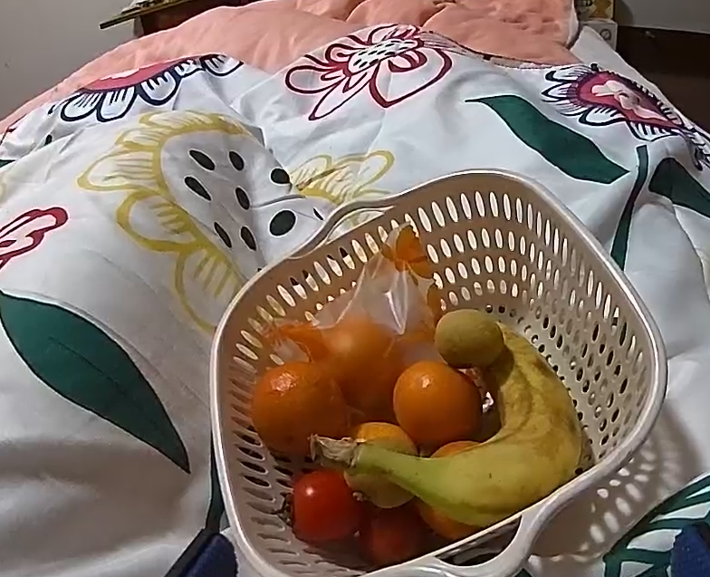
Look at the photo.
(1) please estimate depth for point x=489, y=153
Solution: Its depth is about 37.9 cm.
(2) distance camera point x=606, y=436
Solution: Maybe 20.3 cm.
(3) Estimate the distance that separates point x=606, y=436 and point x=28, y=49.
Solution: Looks like 356.8 cm.
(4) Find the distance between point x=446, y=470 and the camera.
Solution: Roughly 17.1 cm.
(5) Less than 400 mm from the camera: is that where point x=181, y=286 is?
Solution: Yes.
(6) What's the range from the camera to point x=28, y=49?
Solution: 267.6 cm, roughly.
